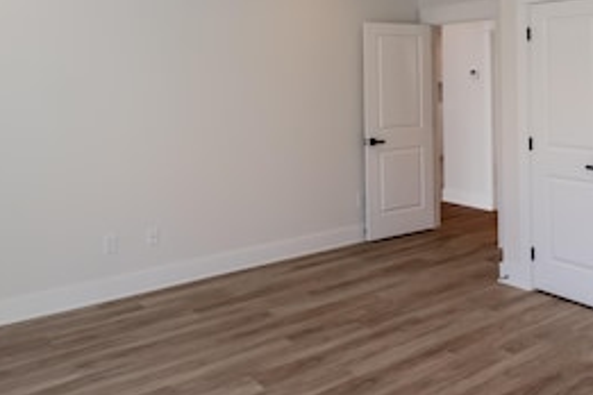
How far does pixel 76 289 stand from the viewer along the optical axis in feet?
14.7

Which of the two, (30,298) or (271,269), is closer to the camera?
(30,298)

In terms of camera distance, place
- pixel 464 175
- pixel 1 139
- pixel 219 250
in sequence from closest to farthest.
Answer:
1. pixel 1 139
2. pixel 219 250
3. pixel 464 175

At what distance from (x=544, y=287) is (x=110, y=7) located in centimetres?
375

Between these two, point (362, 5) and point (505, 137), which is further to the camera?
point (362, 5)

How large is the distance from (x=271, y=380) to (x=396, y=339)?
0.83m

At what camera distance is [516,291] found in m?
4.44

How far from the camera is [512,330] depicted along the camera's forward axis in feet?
12.4

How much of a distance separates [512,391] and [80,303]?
2.95m

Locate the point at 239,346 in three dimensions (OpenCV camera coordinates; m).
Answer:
(-0.32, 0.85, 3.77)

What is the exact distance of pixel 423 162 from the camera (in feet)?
19.9

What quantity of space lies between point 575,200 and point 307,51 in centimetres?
256

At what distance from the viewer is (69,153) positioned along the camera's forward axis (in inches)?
170

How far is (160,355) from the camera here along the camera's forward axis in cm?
371

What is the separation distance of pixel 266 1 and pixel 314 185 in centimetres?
170

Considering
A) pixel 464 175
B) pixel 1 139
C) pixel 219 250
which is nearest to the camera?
pixel 1 139

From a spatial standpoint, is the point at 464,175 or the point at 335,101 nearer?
the point at 335,101

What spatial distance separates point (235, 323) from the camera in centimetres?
410

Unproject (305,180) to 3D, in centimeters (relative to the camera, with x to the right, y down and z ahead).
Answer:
(10, -19, 544)

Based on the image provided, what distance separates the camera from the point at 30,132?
164 inches

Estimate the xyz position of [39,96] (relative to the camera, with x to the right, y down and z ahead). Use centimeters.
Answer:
(-173, -72, 415)

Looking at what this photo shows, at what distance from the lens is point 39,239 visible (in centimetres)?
431

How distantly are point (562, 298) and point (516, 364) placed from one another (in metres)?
1.14
